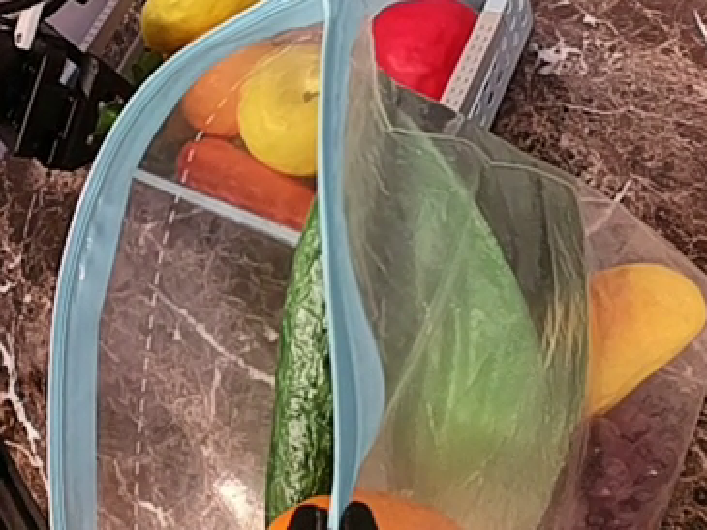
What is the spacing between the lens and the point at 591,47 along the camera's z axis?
372mm

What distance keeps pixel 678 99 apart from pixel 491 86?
0.12 metres

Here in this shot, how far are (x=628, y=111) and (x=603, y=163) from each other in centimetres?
3.7

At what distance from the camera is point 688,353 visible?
0.978 ft

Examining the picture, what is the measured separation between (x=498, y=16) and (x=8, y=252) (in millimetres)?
447

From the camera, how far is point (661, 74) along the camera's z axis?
0.35 metres

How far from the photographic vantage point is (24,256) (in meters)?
0.51

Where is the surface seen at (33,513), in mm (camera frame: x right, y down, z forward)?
(-229, 186, 423)

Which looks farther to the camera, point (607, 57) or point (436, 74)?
point (607, 57)

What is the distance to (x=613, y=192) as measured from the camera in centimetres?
34.1

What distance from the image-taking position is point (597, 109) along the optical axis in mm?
359

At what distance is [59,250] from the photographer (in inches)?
19.61

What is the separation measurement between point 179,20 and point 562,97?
25.3cm

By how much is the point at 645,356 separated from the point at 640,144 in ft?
0.46

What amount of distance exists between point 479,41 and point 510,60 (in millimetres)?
40

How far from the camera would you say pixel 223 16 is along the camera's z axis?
0.41m

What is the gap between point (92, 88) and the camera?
334 millimetres

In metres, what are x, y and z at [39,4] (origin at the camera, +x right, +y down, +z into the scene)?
(-0.175, -0.142, 0.320)

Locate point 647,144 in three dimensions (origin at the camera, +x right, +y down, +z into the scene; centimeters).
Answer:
(16.4, -6.4, 34.0)
